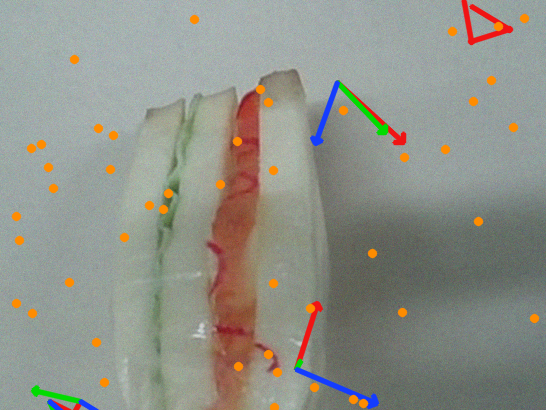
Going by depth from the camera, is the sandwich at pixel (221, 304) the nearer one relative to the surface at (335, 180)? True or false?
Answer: true
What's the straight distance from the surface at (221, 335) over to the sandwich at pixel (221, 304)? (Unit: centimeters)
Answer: approx 0.7 centimetres
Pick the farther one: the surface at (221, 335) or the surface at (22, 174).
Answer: Probably the surface at (22, 174).
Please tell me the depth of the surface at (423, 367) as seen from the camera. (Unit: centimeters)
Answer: Depth: 24.1 centimetres.
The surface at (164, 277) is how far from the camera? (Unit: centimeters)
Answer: 14.7 centimetres.
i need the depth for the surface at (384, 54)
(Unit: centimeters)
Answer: It's roughly 22.8 centimetres from the lens.
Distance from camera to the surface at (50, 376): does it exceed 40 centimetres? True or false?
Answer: false
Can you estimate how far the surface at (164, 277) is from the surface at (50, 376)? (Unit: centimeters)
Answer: About 13.6 centimetres.
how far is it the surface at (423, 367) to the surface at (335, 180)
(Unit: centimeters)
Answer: Close to 7.6 centimetres.
